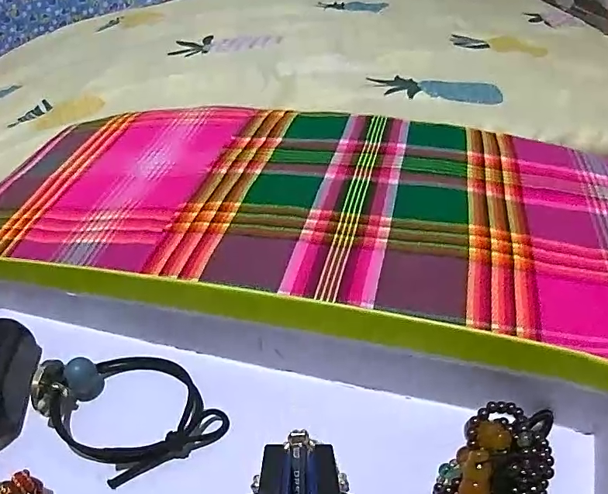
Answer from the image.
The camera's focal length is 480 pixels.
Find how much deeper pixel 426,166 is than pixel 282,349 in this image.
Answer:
Looks like 4.2 in.
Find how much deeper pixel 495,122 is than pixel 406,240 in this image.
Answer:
Looks like 10.4 in.
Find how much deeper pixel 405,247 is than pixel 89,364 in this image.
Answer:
Looks like 2.1 in.
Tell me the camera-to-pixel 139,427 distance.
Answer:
The camera is 5.6 in from pixel 139,427.
